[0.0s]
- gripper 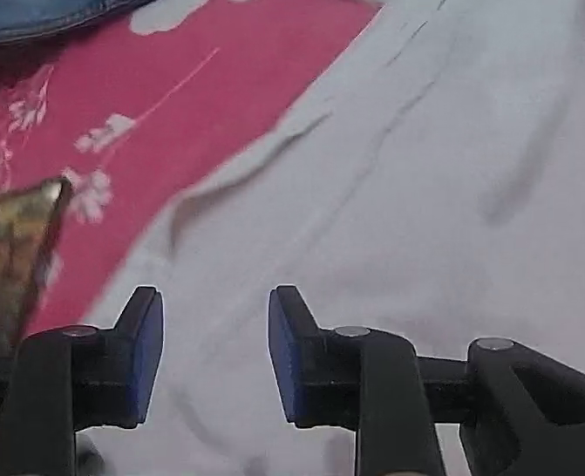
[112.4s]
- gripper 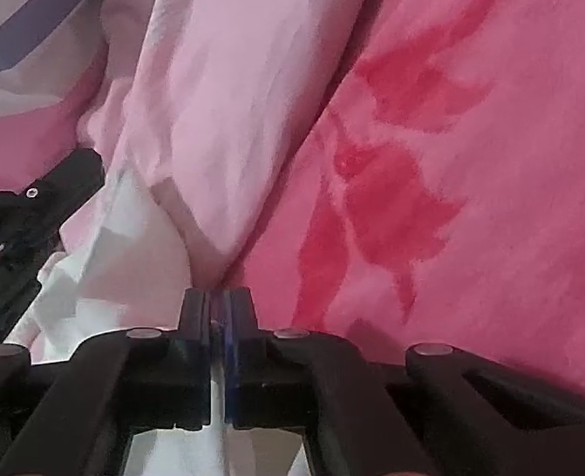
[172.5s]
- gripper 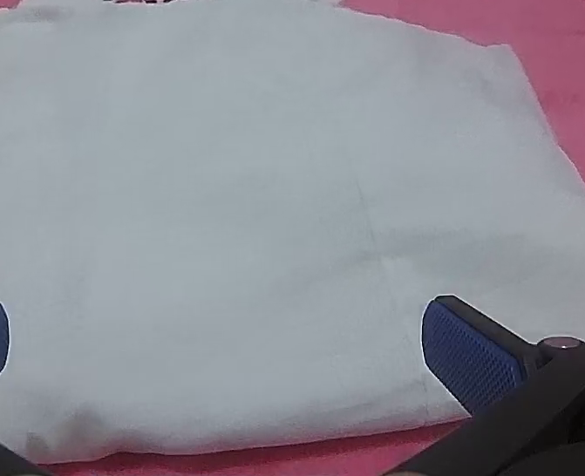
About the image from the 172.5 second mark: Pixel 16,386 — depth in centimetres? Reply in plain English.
The depth at pixel 16,386 is 18.8 cm.
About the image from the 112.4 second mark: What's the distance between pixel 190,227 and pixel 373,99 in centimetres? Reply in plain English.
The distance separating pixel 190,227 and pixel 373,99 is roughly 12.1 cm.
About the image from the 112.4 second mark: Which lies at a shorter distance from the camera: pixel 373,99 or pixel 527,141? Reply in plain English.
Between pixel 373,99 and pixel 527,141, the one that comes first in depth is pixel 527,141.
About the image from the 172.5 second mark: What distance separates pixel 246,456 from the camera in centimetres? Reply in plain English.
The estimated depth of pixel 246,456 from the camera is 19.0 cm.
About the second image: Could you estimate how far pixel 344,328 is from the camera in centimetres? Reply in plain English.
Relative to the camera, pixel 344,328 sits at a depth of 17.7 cm.
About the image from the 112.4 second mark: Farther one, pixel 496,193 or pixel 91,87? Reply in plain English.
Comparing how far pixel 496,193 and pixel 91,87 are from the camera, the farther is pixel 91,87.
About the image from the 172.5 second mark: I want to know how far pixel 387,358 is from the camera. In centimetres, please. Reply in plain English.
As far as I can tell, pixel 387,358 is 20.0 cm from the camera.
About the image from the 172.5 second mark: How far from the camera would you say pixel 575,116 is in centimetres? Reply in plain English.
Measured from the camera, pixel 575,116 is 33.0 cm away.
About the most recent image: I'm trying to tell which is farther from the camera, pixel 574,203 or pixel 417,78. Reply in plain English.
Between pixel 574,203 and pixel 417,78, the greater distance from the camera belongs to pixel 417,78.
